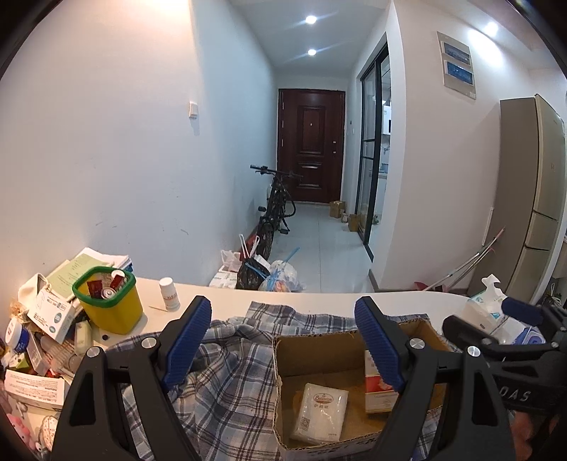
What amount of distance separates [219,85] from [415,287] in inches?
82.52

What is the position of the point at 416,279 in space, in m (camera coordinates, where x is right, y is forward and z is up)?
(1.045, 1.461, -0.314)

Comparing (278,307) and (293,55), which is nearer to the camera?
(278,307)

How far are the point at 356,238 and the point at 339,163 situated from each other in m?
1.717

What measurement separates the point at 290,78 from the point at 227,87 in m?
2.530

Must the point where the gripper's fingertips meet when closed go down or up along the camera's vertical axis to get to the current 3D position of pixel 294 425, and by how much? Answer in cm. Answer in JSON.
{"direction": "down", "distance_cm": 18.5}

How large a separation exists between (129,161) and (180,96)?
1.575 feet

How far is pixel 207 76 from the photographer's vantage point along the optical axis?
3.356ft

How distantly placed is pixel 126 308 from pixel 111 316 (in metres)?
0.034

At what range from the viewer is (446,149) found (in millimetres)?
1062

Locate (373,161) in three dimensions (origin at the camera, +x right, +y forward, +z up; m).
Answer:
(0.971, 2.107, 0.836)

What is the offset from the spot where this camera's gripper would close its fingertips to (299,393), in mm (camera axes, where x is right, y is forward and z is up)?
(21, 100, -165)

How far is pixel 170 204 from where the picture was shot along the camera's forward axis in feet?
3.134

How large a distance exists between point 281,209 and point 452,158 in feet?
6.016

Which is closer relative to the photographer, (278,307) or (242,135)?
(278,307)

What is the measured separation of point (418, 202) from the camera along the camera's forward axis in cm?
124.3

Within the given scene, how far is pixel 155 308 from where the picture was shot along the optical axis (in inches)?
14.91

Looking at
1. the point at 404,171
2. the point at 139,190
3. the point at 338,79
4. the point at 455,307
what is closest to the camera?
the point at 455,307

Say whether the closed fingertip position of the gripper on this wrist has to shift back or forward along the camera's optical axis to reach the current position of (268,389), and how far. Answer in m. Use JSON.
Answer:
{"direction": "forward", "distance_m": 0.112}

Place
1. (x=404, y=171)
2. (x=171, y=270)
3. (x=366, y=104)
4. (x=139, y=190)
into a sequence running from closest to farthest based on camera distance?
(x=139, y=190)
(x=171, y=270)
(x=404, y=171)
(x=366, y=104)

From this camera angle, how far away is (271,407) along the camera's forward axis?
0.217m

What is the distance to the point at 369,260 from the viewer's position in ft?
6.936

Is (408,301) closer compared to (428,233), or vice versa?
(408,301)

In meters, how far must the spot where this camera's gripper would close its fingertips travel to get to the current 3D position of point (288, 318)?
0.265

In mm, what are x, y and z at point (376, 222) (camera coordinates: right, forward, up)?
(1121, 2452, 200)

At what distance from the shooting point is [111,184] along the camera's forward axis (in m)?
0.564

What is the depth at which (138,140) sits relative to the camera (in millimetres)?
654
